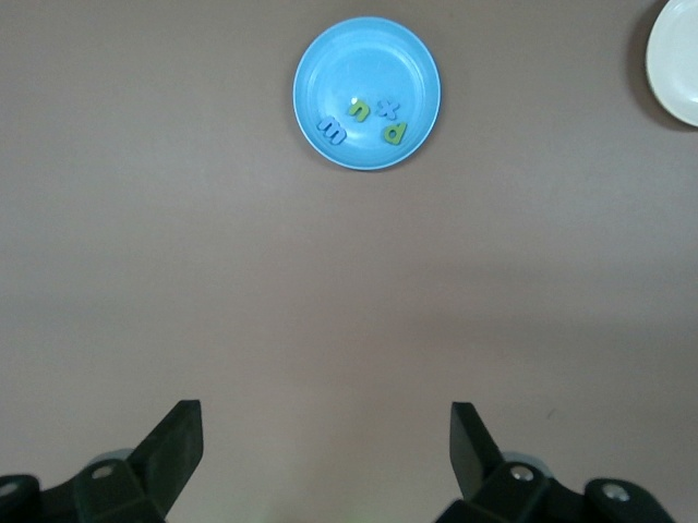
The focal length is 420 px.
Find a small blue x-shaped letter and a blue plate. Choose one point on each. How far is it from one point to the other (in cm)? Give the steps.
Small blue x-shaped letter: pixel (388, 108), depth ~ 59.1 cm
Blue plate: pixel (366, 84), depth ~ 58.7 cm
Difference across the image ~ 4.5 cm
Depth difference = 59.1 - 58.7 = 0.4 cm
Straight-line distance = sqrt(difference across the image**2 + depth difference**2) = sqrt(4.5**2 + 0.4**2) = 4.5 cm
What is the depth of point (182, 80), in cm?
59.7
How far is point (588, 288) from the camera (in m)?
0.623
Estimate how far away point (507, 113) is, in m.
0.592
